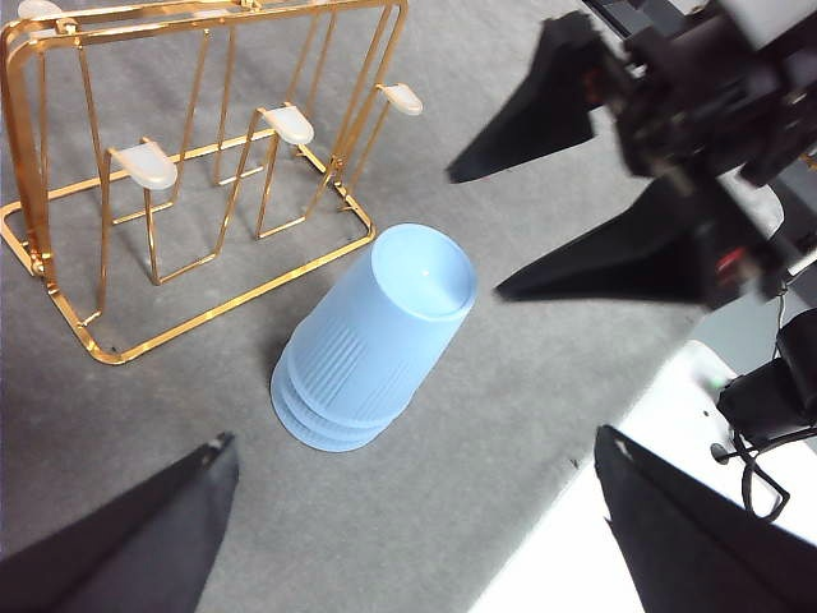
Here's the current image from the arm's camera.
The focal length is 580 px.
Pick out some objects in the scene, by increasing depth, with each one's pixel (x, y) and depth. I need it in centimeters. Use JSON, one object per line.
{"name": "gold wire rack", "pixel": [139, 181], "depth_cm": 24.6}
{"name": "light blue plastic cup", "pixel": [355, 363], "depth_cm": 29.7}

